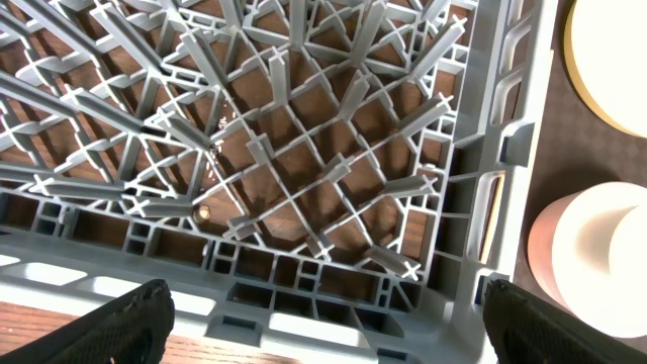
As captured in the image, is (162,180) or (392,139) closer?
(162,180)

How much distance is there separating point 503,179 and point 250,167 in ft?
0.615

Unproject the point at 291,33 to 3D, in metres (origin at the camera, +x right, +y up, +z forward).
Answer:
(-0.027, 0.118, 0.260)

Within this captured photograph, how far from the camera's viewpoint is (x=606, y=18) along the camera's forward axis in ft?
1.021

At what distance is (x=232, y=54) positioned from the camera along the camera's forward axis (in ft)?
0.915

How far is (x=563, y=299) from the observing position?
24.9cm

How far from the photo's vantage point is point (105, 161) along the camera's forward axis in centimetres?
26.4

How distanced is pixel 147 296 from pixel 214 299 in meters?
0.136

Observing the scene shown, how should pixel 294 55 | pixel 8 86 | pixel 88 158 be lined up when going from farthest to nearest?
pixel 294 55 > pixel 88 158 > pixel 8 86

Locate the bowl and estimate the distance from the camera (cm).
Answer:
(596, 254), 22.4 cm

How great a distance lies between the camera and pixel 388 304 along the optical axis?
0.893 ft

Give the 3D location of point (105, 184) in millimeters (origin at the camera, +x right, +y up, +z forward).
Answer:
(-159, -2, 235)

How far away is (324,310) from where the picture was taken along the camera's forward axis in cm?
25.7

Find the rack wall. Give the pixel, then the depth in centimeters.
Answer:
(338, 169), 24.9 centimeters

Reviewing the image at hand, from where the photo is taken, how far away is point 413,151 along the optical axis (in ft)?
0.929

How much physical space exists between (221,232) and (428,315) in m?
0.178

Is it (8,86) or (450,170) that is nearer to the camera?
(8,86)

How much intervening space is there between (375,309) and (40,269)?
0.743 feet

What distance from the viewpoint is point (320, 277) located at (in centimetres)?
27.2
